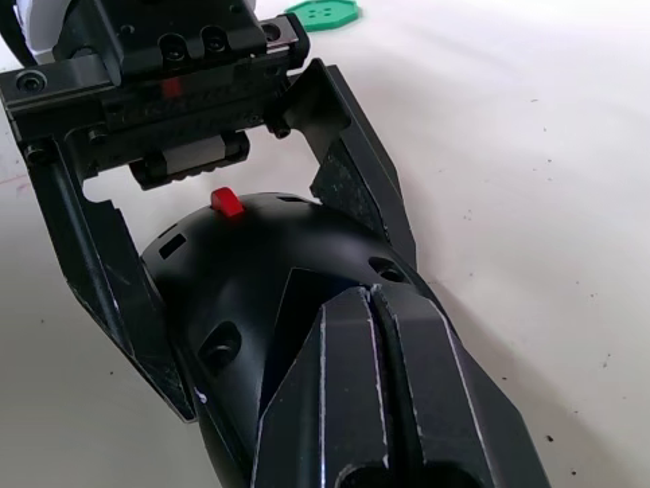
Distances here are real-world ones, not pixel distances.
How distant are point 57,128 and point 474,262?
0.115m

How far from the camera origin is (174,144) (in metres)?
0.153

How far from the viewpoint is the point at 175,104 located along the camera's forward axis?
137mm

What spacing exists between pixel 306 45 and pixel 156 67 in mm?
44

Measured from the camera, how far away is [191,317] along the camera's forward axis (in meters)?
0.113

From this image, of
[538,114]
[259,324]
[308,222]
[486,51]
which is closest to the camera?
[259,324]

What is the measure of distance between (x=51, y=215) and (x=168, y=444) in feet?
0.193

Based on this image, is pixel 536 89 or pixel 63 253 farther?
pixel 536 89

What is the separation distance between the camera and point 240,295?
0.363ft

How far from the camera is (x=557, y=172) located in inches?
7.17

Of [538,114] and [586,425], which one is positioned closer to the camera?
[586,425]

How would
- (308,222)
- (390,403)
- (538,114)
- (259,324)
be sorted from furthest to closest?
(538,114) > (308,222) > (259,324) > (390,403)

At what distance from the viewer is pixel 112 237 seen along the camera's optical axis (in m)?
0.117

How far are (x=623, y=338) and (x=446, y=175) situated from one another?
8.1cm

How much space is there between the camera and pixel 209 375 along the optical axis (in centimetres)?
10.5

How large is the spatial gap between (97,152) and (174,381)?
0.066 m

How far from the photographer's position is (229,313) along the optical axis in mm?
108

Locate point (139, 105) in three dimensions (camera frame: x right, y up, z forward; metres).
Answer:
(-0.046, 0.034, 0.131)

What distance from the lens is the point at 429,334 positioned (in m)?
0.075

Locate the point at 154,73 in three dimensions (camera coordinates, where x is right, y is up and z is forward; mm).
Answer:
(-39, 39, 124)

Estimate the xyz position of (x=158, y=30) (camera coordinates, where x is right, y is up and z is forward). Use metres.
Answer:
(-0.038, 0.049, 0.123)

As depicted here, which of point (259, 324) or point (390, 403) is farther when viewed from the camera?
point (259, 324)
